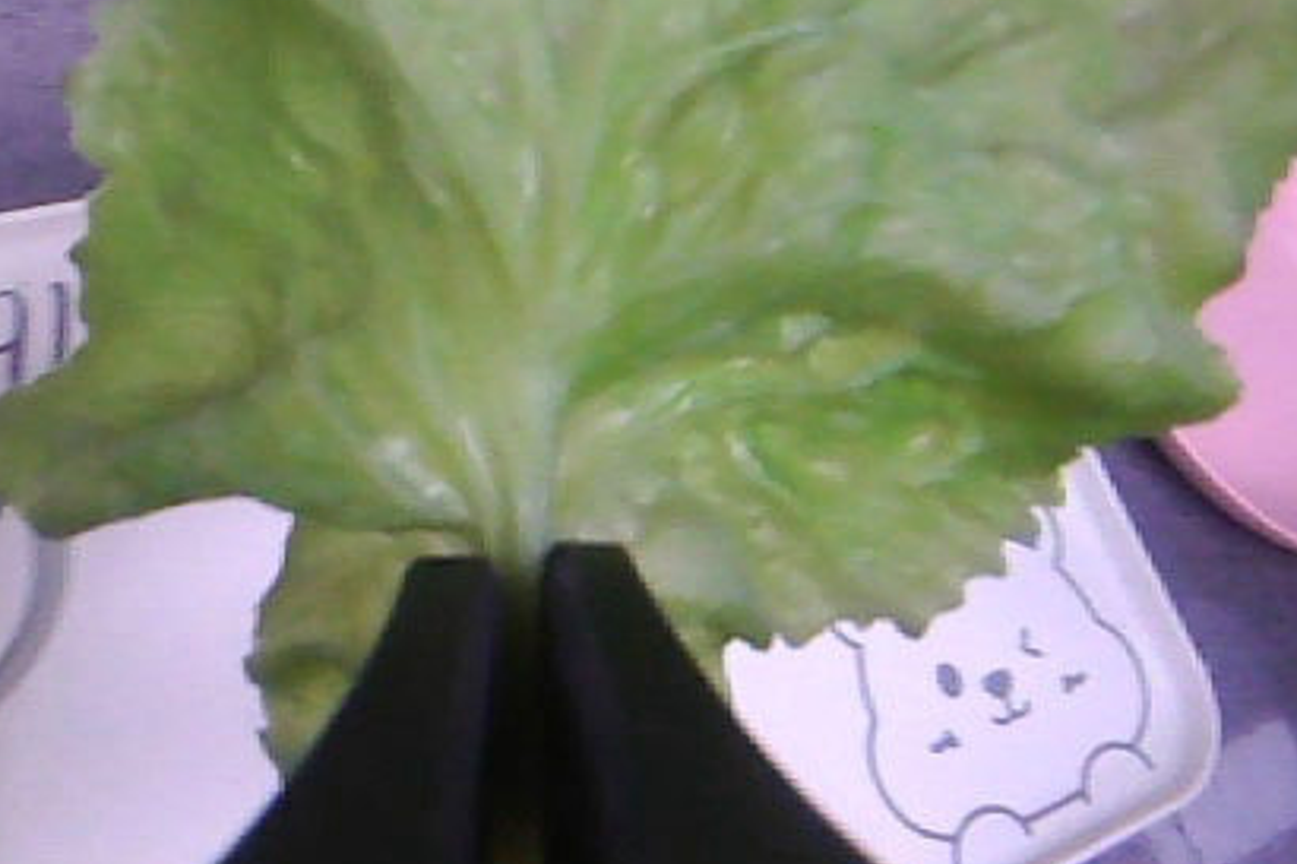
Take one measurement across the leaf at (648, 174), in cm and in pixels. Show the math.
Real size ≈ 10.0 cm
Opposite edges: (102, 174), (1285, 174)
Size in the image = 1285 - 102 = 1183 px
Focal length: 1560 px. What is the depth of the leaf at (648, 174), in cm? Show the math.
Depth = focal length · real size / size in the image = 1560 · 10.0 / 1183 = 13.2 cm
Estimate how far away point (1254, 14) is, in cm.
13.2
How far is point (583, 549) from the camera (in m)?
0.11
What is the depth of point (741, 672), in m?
0.45
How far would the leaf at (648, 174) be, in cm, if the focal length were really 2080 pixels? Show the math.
Depth = focal length · real size / size in the image = 2080 · 10.0 / 1183 = 17.6 cm
